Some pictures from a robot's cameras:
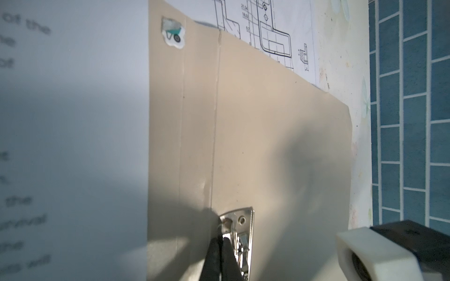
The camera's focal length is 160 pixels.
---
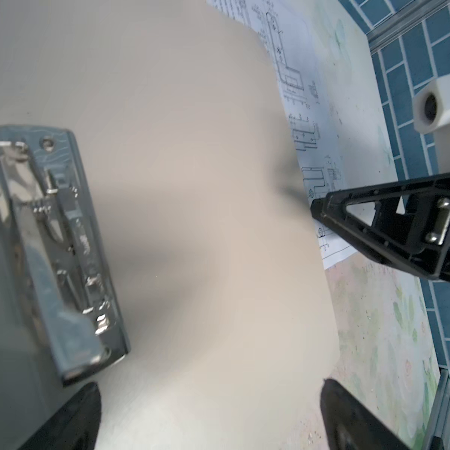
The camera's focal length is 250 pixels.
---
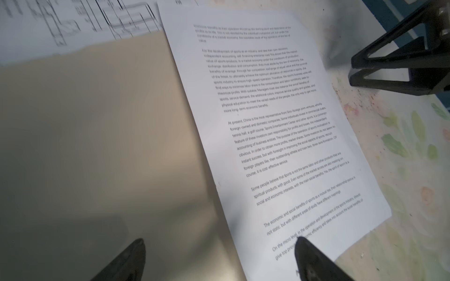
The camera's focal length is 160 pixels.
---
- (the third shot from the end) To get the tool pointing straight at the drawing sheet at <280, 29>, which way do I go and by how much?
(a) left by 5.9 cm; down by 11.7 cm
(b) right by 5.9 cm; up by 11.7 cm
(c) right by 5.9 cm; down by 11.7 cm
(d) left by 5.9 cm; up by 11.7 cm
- b
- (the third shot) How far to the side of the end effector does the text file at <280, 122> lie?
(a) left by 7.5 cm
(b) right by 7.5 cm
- b
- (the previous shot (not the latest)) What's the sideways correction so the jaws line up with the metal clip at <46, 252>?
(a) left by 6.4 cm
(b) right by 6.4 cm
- a
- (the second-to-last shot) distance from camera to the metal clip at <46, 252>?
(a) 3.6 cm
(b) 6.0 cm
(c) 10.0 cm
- c
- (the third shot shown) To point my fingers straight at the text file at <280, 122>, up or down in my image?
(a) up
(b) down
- a
